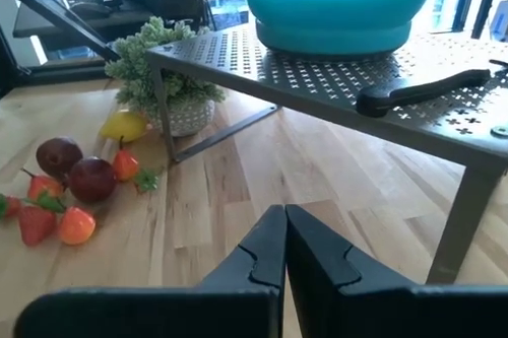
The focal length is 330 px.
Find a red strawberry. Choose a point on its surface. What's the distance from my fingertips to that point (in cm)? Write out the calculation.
Where the fingertips would meet: at (288, 215), depth ≈ 10.9 cm
Red strawberry: at (38, 219), depth ≈ 29.6 cm
Forward = object depth − fingertip depth = 29.6 − 10.9 = 18.7 cm
Right of the fingertips ≈ -21.0 cm
Down from the fingertips ≈ 3.6 cm
Distance = √(forward² + right² + down²) = √(18.7² + (-21.0)² + 3.6²) = 28.3 cm
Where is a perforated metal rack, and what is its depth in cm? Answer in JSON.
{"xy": [464, 127], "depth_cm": 17.6}
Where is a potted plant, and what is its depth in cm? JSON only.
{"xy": [193, 93], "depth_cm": 40.1}
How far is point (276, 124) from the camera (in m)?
0.48
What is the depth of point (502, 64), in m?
0.24
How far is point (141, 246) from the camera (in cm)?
29.3
